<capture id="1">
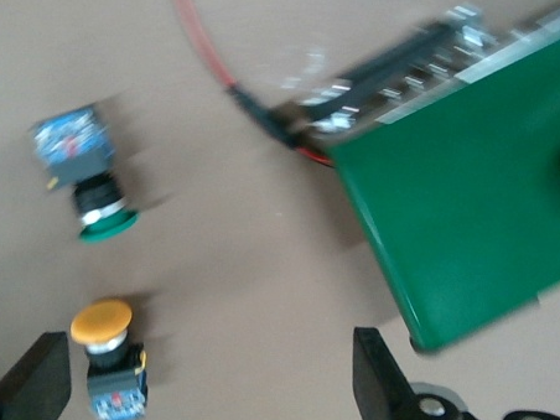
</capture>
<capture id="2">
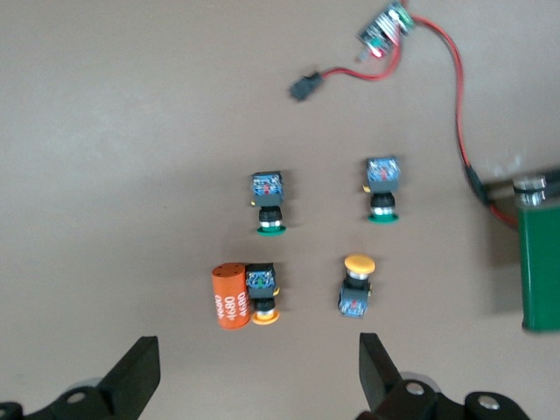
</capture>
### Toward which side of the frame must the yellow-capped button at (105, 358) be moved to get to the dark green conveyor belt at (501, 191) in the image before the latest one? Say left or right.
right

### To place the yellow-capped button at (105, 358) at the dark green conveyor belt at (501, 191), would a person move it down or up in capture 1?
up

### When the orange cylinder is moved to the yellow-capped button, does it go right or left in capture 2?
right

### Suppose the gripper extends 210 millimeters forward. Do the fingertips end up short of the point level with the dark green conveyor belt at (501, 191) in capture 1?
No

